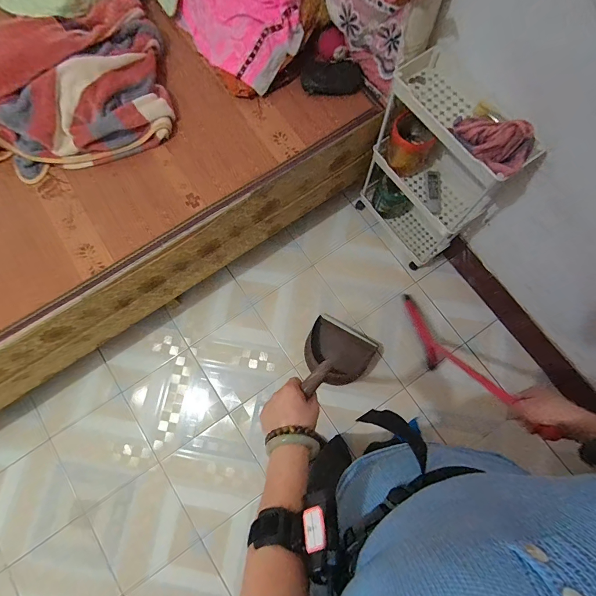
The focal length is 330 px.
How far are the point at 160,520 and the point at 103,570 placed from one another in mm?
249

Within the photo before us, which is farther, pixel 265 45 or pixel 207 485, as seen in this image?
pixel 207 485

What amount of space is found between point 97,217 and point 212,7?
747 mm

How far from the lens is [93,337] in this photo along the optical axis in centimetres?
115.2

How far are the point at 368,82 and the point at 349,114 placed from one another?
0.412ft

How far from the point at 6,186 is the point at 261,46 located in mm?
880

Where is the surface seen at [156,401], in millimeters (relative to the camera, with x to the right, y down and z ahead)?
(-545, 401, 1287)

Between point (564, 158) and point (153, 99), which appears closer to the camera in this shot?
point (564, 158)

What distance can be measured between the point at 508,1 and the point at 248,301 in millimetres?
1127

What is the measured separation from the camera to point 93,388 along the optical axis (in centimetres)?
129.3

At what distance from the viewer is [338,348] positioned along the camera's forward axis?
129.6cm

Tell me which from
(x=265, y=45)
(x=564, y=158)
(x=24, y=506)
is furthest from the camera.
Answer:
(x=24, y=506)

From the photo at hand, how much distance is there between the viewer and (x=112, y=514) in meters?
1.176

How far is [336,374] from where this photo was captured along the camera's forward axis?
128.2 centimetres

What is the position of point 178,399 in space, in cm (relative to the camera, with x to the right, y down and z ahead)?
(-46.5, 39.5, 129.6)

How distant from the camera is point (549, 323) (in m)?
1.149

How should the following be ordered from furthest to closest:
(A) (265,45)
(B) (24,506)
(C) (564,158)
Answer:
(B) (24,506)
(A) (265,45)
(C) (564,158)

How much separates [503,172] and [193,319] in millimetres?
1136

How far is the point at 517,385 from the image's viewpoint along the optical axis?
4.387 ft

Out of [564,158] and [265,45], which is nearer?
[564,158]

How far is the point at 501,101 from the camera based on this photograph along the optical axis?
2.898ft

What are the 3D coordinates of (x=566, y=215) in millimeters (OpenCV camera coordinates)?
(699, -215, 872)

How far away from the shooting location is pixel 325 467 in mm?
1232
